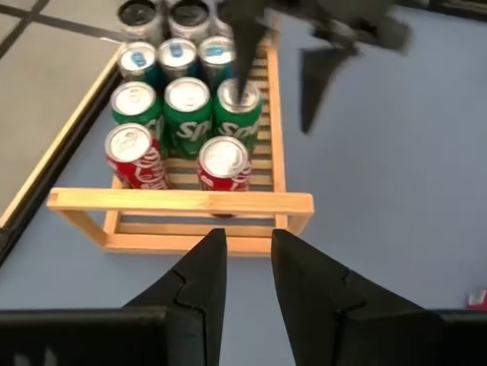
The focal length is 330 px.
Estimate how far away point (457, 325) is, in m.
0.035
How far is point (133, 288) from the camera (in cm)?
43.3
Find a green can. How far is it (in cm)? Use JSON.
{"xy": [187, 107], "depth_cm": 41.1}
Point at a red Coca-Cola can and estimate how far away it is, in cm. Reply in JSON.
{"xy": [132, 148], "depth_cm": 38.8}
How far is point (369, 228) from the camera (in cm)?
46.6
